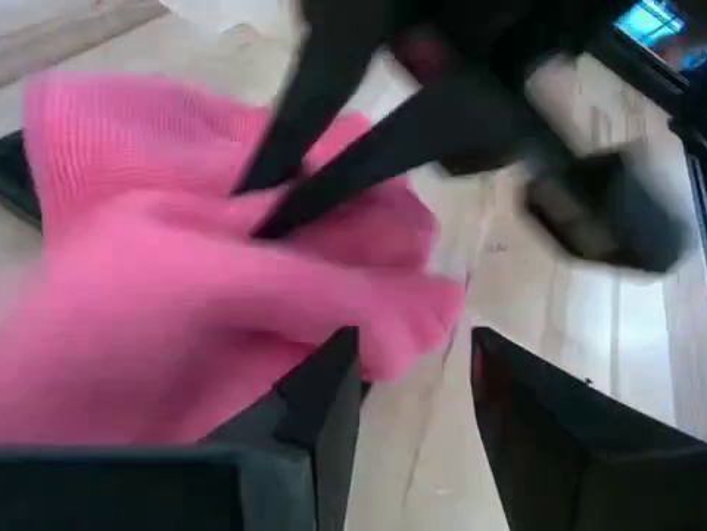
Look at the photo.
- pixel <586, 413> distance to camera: 0.065 meters
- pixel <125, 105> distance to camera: 0.140 meters
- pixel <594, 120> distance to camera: 0.420 meters
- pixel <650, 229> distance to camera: 0.122 meters
